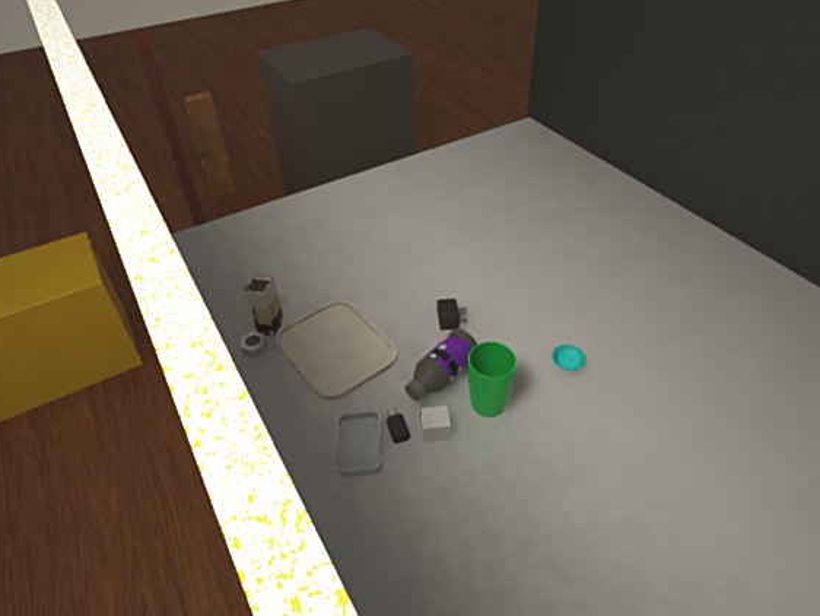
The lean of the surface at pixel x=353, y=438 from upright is 90 deg.
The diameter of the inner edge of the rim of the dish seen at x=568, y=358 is 1.8in.
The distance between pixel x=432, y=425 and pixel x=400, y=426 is 1.9in.
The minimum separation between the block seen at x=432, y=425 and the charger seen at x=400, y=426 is 0.7in.
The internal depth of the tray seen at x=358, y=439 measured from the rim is 0.5in.
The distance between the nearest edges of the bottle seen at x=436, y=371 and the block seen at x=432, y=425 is 0.8in.
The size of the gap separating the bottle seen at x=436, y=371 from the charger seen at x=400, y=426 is 1.0in.
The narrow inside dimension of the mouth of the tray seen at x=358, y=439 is 2.3in.
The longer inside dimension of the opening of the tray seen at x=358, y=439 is 3.6in.
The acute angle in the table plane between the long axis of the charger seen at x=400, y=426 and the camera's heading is 17 deg.
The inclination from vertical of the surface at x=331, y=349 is 90 deg.
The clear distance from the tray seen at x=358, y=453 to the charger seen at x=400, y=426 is 0.3in.
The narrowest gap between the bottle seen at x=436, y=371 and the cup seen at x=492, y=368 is 1.1in.
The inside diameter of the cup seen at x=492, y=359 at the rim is 2.5in.
